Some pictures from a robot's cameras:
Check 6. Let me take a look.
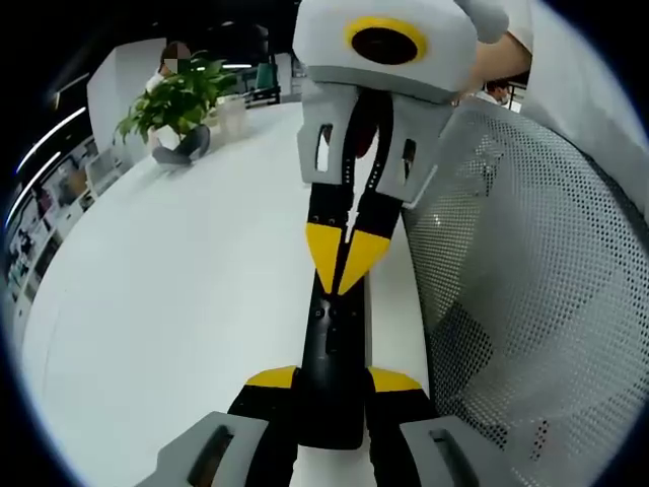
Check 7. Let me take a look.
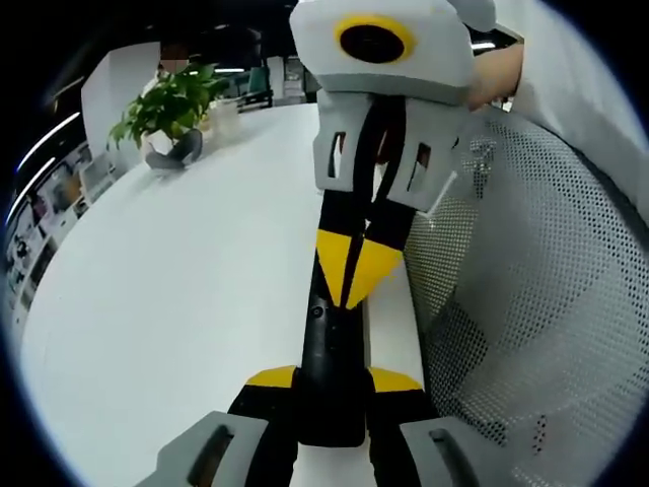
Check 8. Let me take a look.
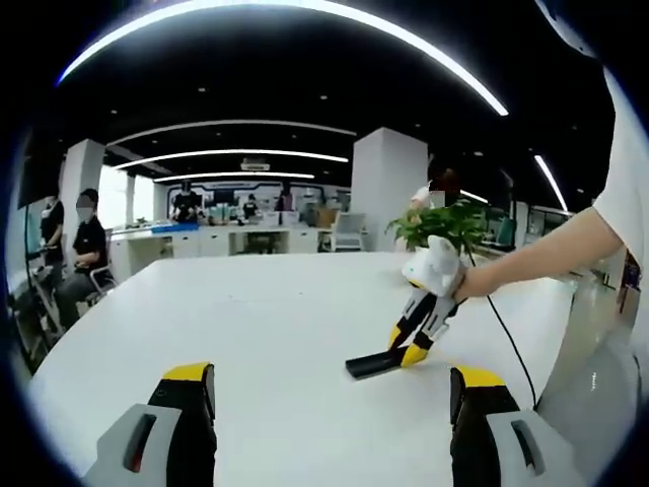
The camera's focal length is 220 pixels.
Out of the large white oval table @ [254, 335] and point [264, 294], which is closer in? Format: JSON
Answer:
{"result": "large white oval table @ [254, 335]"}
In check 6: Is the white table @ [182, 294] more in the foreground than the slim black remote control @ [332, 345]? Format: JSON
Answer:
{"result": false}
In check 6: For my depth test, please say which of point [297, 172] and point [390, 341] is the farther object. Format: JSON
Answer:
{"result": "point [297, 172]"}
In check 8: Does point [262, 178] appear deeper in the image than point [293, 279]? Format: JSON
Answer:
{"result": true}
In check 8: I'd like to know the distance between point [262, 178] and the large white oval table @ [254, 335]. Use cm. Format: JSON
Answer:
{"result_cm": 491.9}
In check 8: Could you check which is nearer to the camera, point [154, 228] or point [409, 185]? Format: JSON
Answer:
{"result": "point [154, 228]"}
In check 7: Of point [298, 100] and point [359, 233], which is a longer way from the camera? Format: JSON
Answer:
{"result": "point [298, 100]"}
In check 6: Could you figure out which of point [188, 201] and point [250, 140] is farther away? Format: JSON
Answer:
{"result": "point [250, 140]"}
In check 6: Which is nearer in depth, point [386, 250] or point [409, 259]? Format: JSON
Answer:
{"result": "point [386, 250]"}
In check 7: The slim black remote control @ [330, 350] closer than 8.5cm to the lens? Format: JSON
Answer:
{"result": false}
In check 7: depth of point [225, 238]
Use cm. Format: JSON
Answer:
{"result_cm": 21.4}
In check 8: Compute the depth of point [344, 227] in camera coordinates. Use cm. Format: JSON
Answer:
{"result_cm": 275.3}
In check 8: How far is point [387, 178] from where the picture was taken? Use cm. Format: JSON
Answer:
{"result_cm": 285.8}
